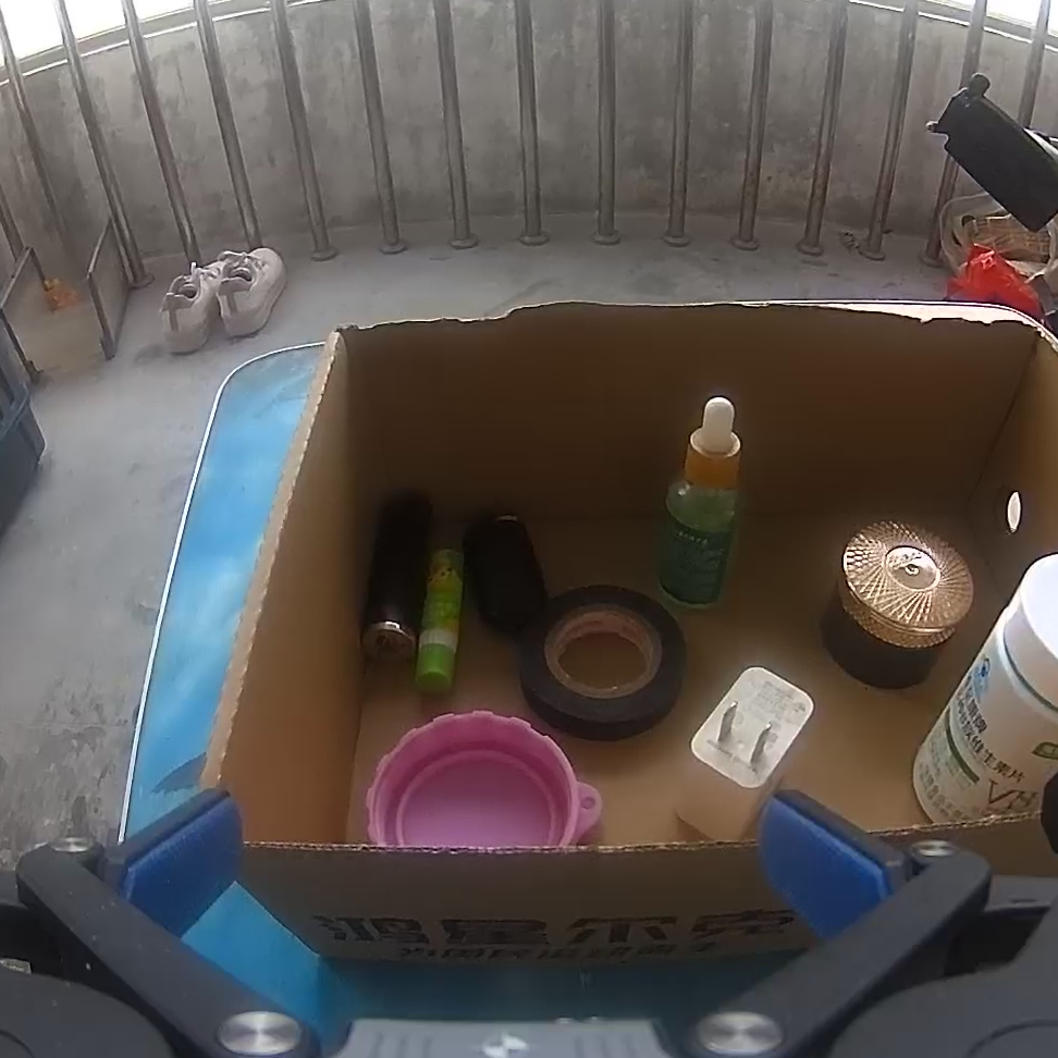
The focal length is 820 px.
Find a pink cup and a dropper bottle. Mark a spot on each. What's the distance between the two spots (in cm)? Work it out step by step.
Pink cup: pixel (479, 780), depth ≈ 29.1 cm
Dropper bottle: pixel (702, 514), depth ≈ 30.6 cm
Difference across the image ≈ 13.0 cm
Depth difference = 30.6 − 29.1 = 1.5 cm
Distance = √(difference across the image² + depth difference²) = √(13.0² + 1.5²) = 13.1 cm
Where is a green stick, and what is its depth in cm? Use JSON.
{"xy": [441, 619], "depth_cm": 33.0}
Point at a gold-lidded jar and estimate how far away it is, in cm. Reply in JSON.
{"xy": [898, 606], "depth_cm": 28.3}
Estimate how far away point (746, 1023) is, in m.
0.062
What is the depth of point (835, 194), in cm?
139.6
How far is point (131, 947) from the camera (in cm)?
7.1
